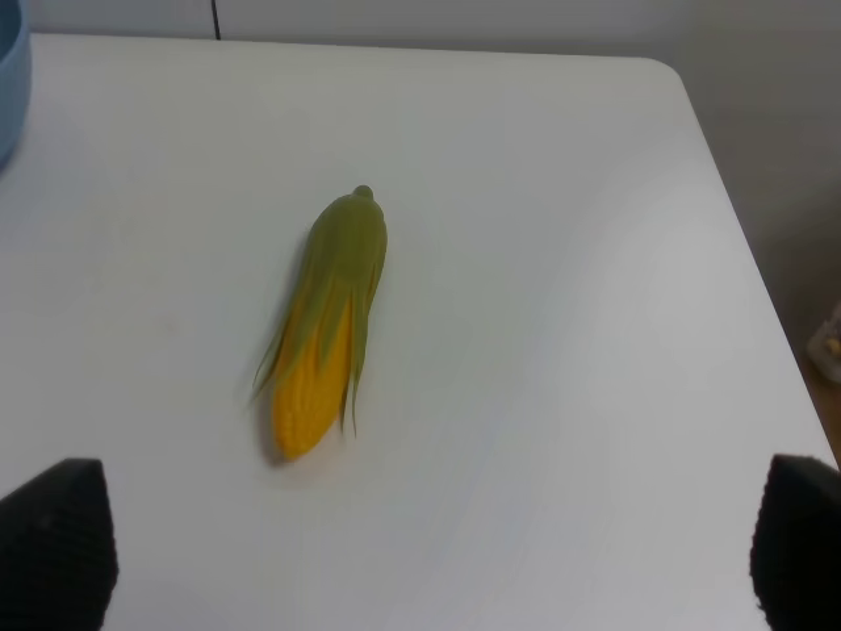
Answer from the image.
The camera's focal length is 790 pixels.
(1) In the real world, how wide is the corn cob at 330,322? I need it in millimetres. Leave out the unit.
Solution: 49
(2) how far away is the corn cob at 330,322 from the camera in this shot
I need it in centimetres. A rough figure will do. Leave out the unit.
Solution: 43
